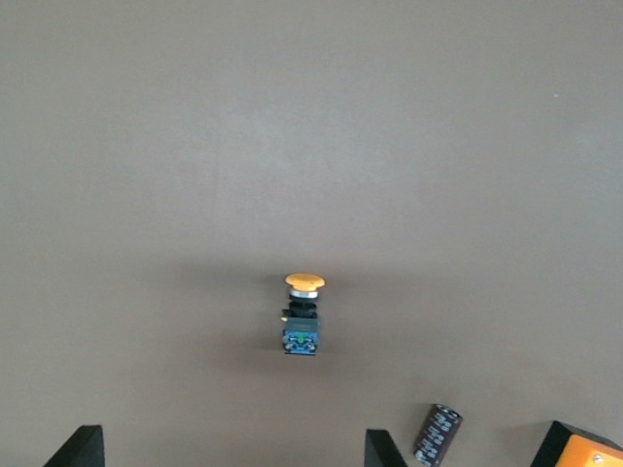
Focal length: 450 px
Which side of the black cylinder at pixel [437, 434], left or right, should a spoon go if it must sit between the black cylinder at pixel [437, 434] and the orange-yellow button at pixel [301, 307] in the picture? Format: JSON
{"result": "left"}
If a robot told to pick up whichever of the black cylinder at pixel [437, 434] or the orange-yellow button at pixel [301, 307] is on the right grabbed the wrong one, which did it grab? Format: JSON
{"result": "the orange-yellow button"}
